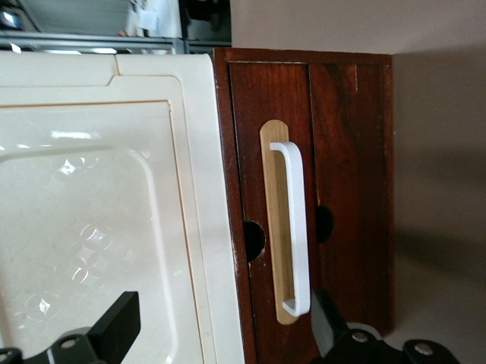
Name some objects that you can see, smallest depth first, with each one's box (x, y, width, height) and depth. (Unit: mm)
- white plastic container: [0, 52, 244, 312], 227 mm
- dark wooden drawer cabinet: [213, 49, 180, 315], 299 mm

